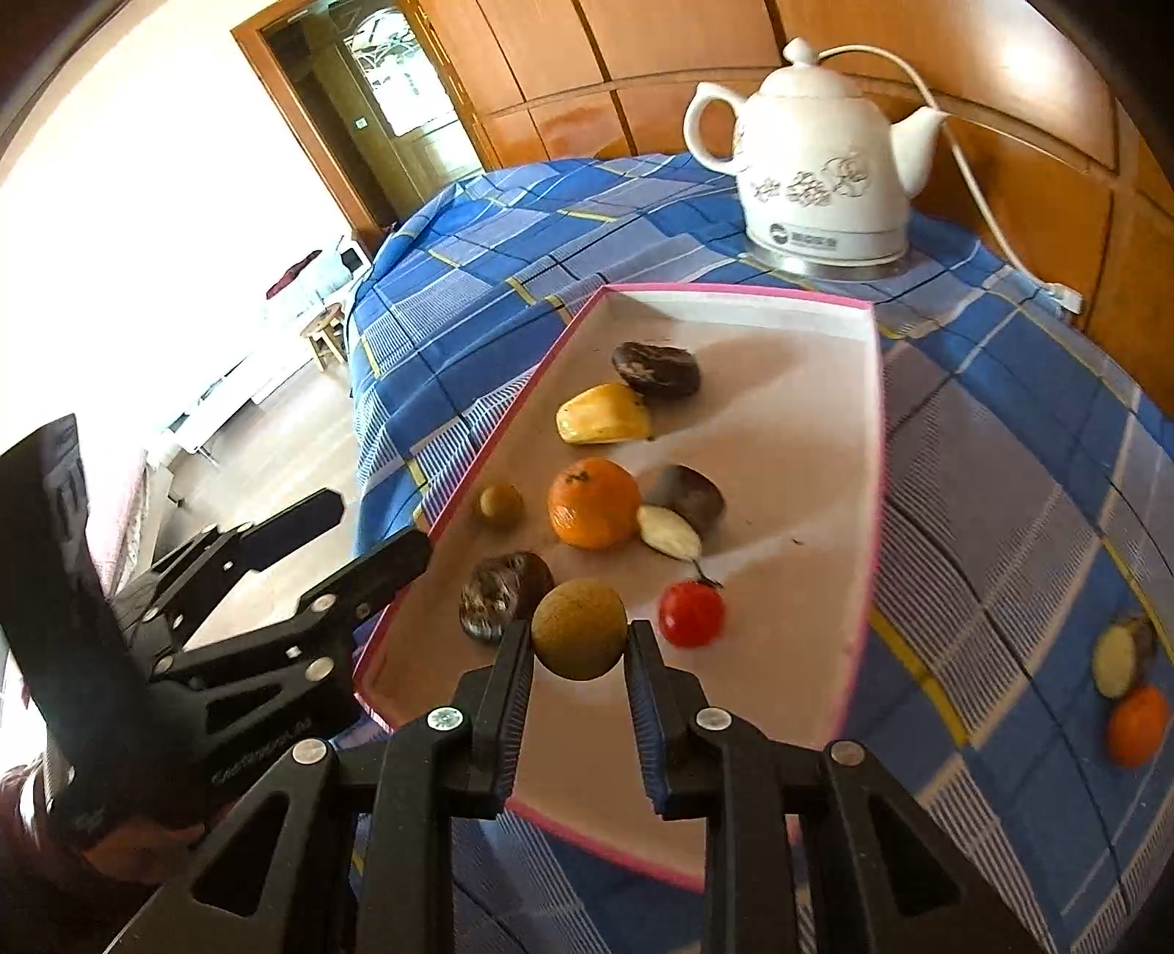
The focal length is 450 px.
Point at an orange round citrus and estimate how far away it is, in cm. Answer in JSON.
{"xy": [593, 501], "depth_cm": 18.7}
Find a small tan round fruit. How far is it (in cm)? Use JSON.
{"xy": [499, 505], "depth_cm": 21.7}
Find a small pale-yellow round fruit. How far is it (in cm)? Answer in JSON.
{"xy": [580, 621], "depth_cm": 10.9}
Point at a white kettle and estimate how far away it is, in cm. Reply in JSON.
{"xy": [829, 180], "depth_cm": 21.1}
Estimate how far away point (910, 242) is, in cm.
27.8
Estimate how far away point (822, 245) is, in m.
0.258
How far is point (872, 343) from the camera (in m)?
0.196
